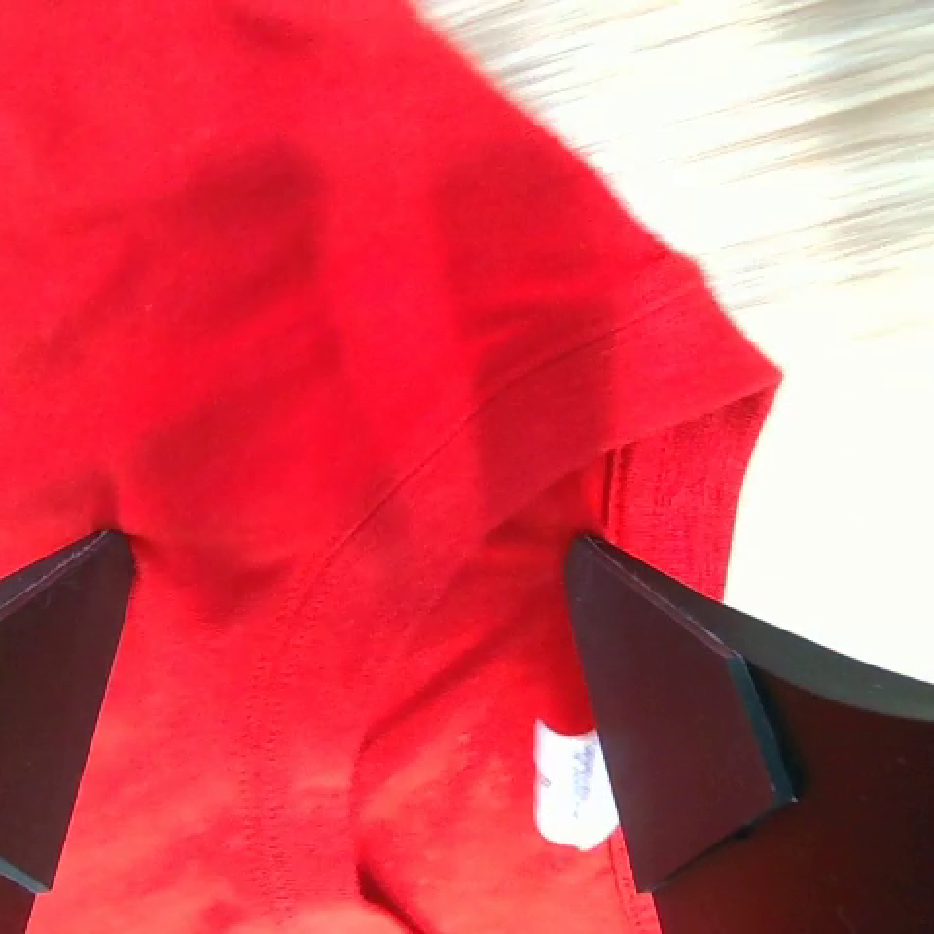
Relative to where the hand is now, is the red cloth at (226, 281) left or right? Reply in plain English.
Answer:
With the gripper as reference, the red cloth sits to the left.
what's the forward distance to the red cloth from the fingertips along the tool axis
Give it in m. Reply in plain English.
Answer:
Along the tool axis, the red cloth sits beyond the tool tip by 0.031 metres.
